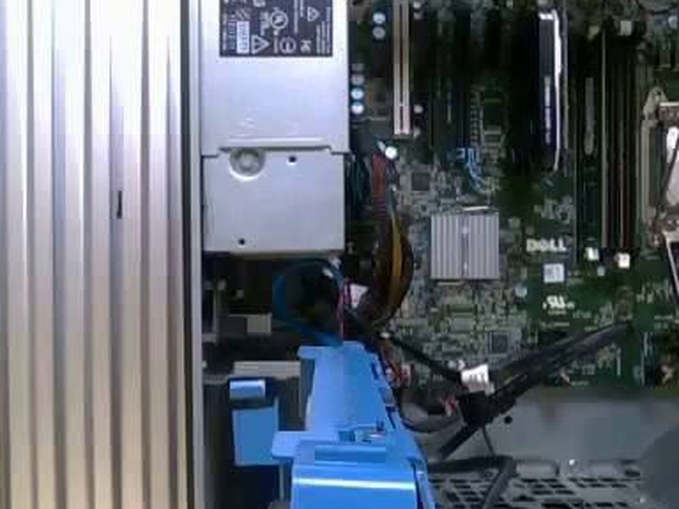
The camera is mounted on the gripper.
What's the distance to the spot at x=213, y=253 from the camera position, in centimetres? 31.2 cm
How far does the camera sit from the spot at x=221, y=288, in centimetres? 33.4 cm
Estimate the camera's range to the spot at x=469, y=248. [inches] 17.8 in
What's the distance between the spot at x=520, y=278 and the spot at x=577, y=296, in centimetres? 3.9 cm
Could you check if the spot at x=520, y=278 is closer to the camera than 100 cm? yep
